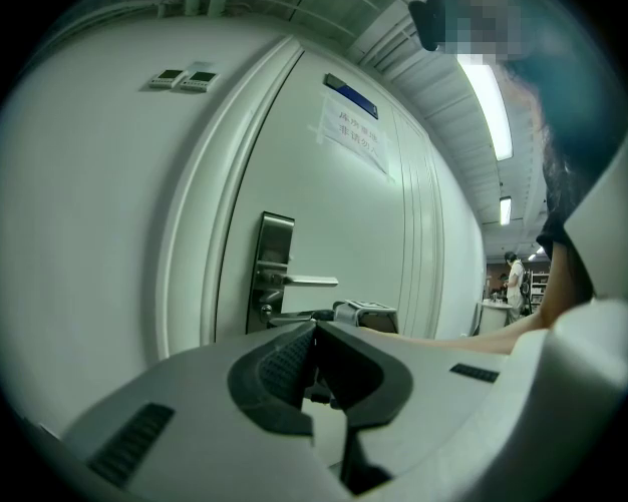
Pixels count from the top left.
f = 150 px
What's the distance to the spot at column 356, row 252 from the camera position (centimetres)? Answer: roughly 43.1 centimetres
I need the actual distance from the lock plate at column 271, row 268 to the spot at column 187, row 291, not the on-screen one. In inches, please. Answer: roughly 6.7 inches
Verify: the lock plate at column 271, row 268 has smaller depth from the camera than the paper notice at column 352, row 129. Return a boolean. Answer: true
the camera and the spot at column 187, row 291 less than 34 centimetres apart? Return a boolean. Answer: true
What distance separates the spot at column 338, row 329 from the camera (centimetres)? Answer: roughly 9.2 centimetres
